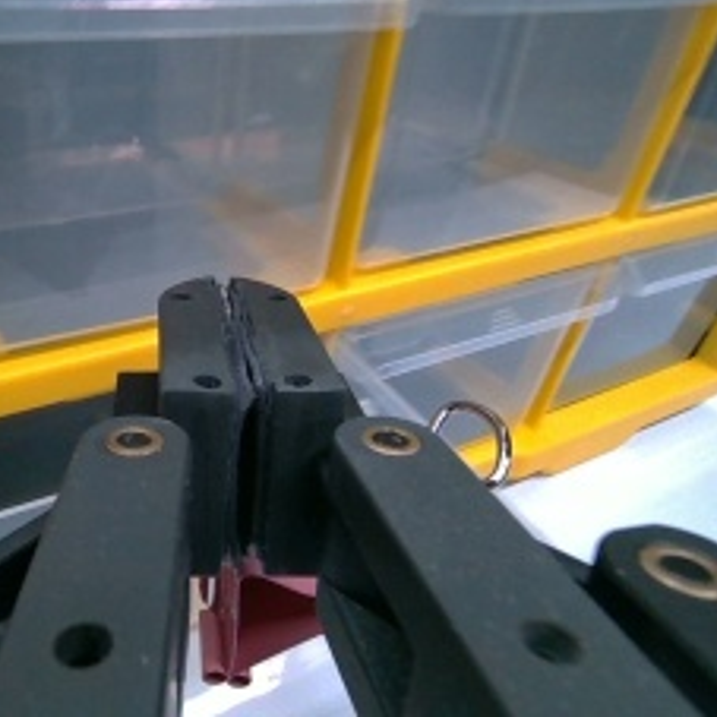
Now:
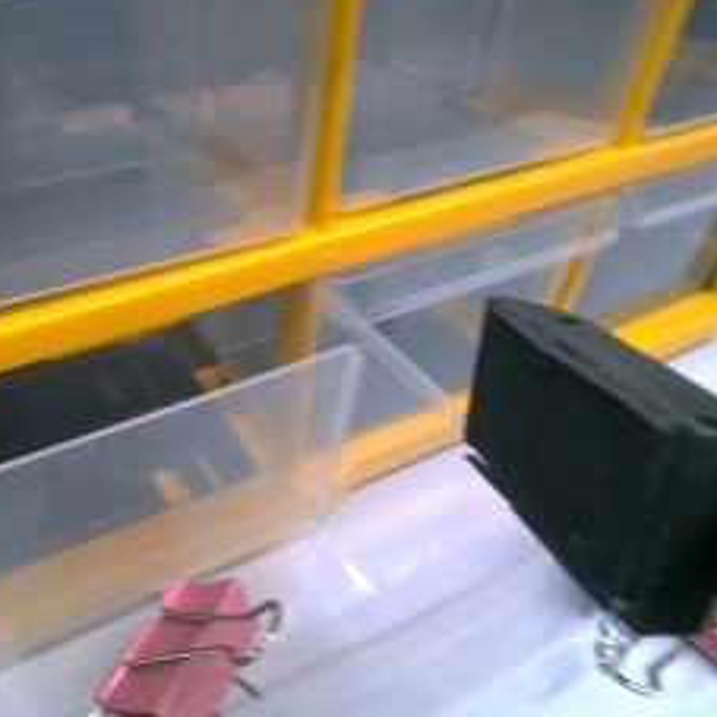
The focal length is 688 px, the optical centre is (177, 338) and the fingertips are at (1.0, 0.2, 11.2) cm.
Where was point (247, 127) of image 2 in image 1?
[262, 175]
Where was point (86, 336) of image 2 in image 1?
[102, 379]
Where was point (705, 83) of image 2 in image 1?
[704, 162]
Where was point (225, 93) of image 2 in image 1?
[243, 140]
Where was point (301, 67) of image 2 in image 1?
[331, 124]
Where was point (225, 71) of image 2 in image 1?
[243, 118]
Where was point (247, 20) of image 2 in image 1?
[278, 75]
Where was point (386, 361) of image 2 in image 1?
[397, 415]
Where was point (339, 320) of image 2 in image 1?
[353, 375]
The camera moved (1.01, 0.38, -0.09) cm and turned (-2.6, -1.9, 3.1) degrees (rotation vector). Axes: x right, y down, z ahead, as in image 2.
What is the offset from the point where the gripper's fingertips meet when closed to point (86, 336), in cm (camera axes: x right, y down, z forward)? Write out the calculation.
Same point in image 1: (102, 379)
Lens distortion: small
With the camera's turn undone = (102, 379) rotated by (2.6, 1.9, -3.1) degrees = (127, 351)
Parallax in x = 127 − 86 = 41 px
Pixels from centre = 127 − 177 = -50 px
Depth = (focal length × move right − pixels from centre × move ahead) / parallax = (688 × 1.01 − (-50) × (-0.09)) / 41 = (694.88 − 4.5) / 41 = 690.38 / 41 = 16.8 cm
Right of the camera = (x − centre x) × depth / focal length = (86 − 177) × 16.8 / 688 = -2.2 cm
Down from the camera = (y − centre y) × depth / focal length = (336 − 338) × 16.8 / 688 = 0.0 cm
From the fingertips = (right, down, depth) − fingertips = (-2.2, 0.0, 16.8) − (1.0, 0.2, 11.2) = (-3.2, -0.2, 5.6) cm
Between the fingers? no
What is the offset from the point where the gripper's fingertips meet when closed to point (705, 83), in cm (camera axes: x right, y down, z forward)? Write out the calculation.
Same point in image 1: (704, 162)
Lens distortion: small
With the camera's turn undone = (704, 162) rotated by (2.6, 1.9, -3.1) degrees = (737, 93)
Parallax in x = 737 − 705 = 32 px
Pixels from centre = 737 − 177 = 560 px
Depth = (focal length × move right − pixels from centre × move ahead) / parallax = (688 × 1.01 − 560 × (-0.09)) / 32 = (694.88 − (-50.4)) / 32 = 745.28 / 32 = 23.3 cm
Right of the camera ≈ 18.1 cm
Down from the camera ≈ -8.7 cm
From the fingertips = (right, down, depth) − fingertips = (18.1, -8.7, 23.3) − (1.0, 0.2, 11.2) = (17.1, -8.9, 12.1) cm
Between the fingers? no
